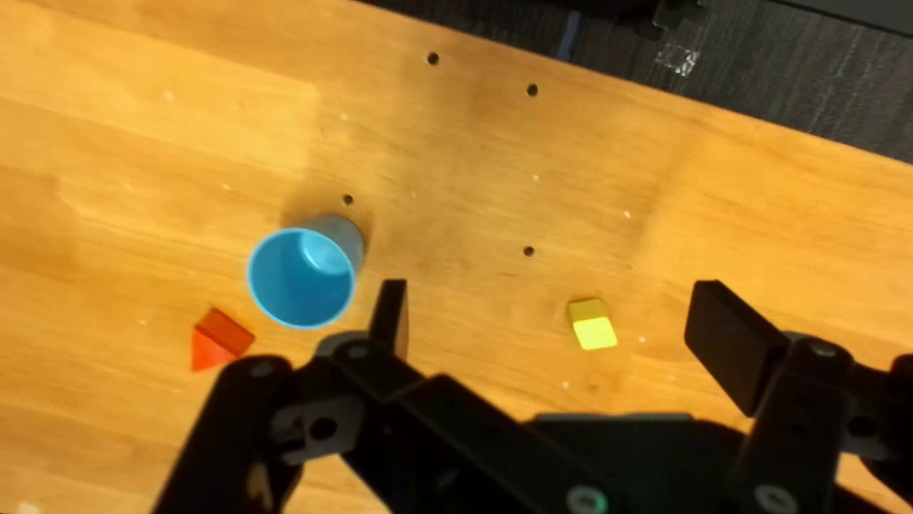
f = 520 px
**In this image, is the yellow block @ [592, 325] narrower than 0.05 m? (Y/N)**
Y

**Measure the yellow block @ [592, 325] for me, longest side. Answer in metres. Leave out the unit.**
0.045

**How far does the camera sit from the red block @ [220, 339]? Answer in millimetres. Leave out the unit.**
462

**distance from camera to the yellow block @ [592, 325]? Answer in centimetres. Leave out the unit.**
44.3

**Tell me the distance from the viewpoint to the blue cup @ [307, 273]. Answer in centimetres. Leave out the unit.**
45.4

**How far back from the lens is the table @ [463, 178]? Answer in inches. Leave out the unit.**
17.2

